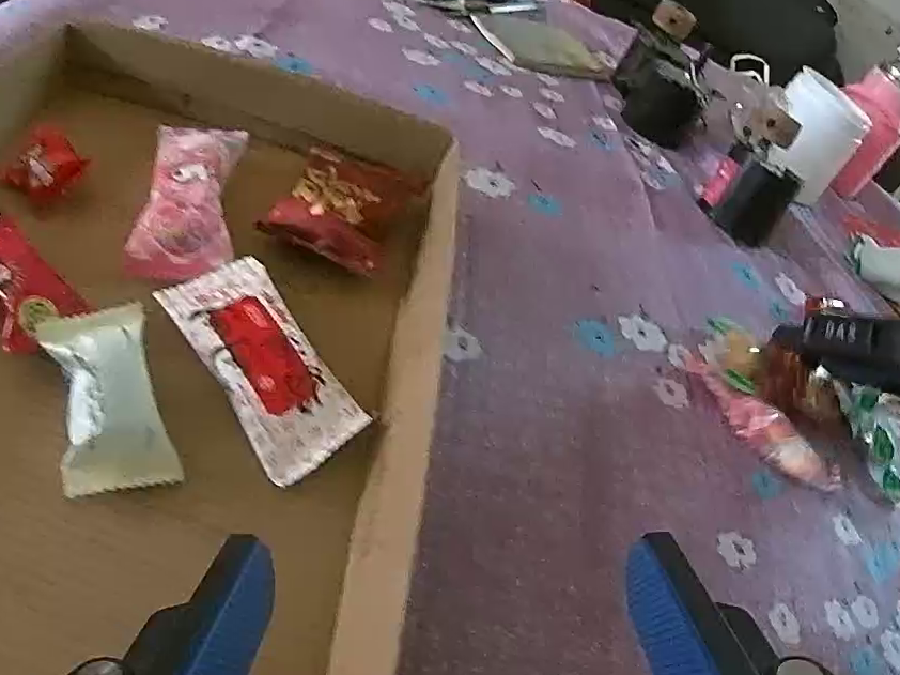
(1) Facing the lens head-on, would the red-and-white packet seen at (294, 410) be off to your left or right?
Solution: Right
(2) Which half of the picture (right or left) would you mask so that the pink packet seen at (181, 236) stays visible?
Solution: Right
